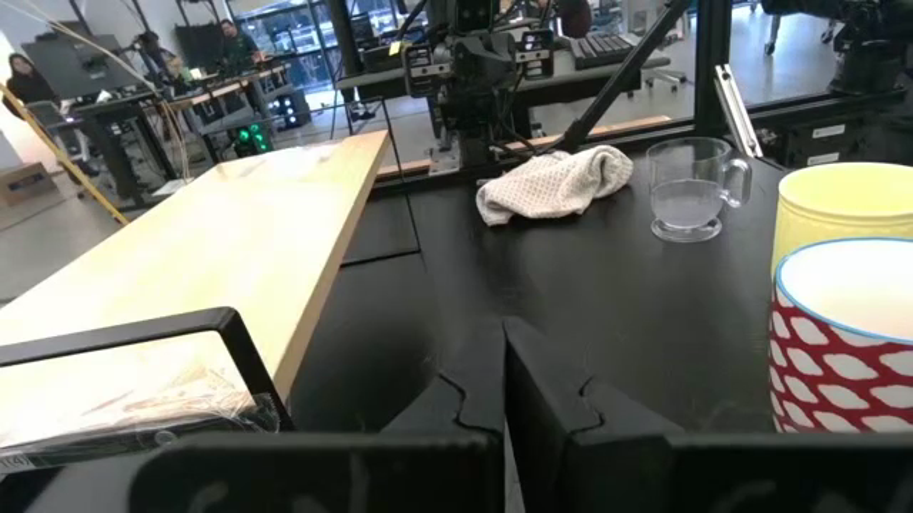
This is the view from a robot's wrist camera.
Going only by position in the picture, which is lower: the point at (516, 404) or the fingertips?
In the picture, the point at (516, 404) appears lower than the fingertips.

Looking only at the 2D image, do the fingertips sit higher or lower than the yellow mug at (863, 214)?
In the 2D image, the fingertips appear lower than the yellow mug at (863, 214).

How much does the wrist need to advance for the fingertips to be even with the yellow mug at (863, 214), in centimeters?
17.4 centimeters or so.

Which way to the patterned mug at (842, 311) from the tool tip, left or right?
Going by the photo, right.

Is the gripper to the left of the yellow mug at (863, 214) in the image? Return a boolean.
true

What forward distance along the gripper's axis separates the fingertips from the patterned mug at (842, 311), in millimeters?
79 millimeters in the pointing direction.

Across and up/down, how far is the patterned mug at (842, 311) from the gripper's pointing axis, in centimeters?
The gripper should go 15.1 centimeters right and 3.1 centimeters down.

